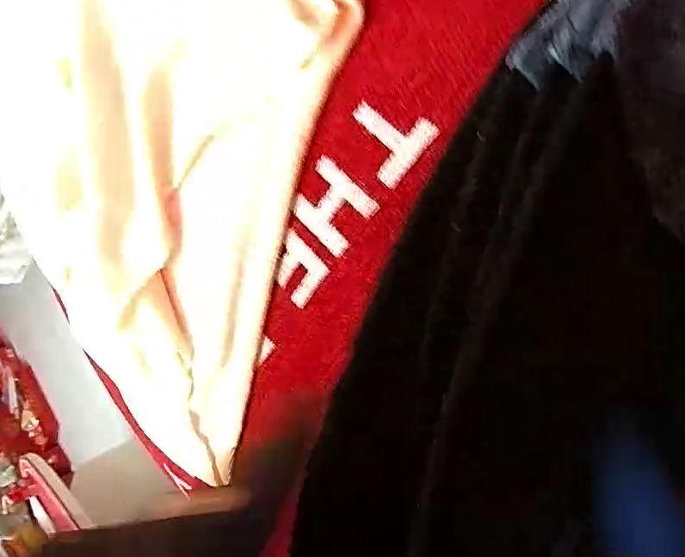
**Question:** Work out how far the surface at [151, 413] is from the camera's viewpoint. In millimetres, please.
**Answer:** 329 mm

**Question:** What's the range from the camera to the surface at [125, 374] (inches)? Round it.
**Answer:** 13 in

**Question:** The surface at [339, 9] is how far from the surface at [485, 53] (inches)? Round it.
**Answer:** 3 in

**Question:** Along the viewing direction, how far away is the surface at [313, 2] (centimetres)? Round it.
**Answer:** 23 cm

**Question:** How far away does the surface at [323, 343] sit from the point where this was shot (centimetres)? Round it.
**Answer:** 27 cm

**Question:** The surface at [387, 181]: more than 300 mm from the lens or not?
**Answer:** No

